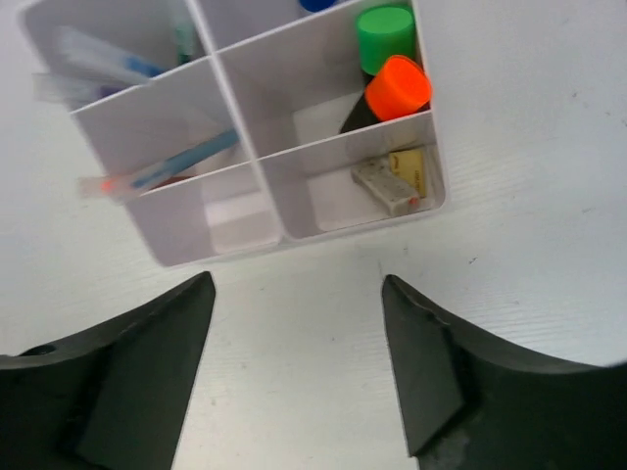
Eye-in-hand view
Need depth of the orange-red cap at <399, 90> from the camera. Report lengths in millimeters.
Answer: approx. 173 millimeters
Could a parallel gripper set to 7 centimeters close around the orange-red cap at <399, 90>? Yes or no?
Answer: yes
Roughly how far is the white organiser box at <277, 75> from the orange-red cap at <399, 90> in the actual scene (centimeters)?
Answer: approx. 8.1 centimeters
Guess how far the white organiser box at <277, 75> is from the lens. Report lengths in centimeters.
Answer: approx. 22.1 centimeters
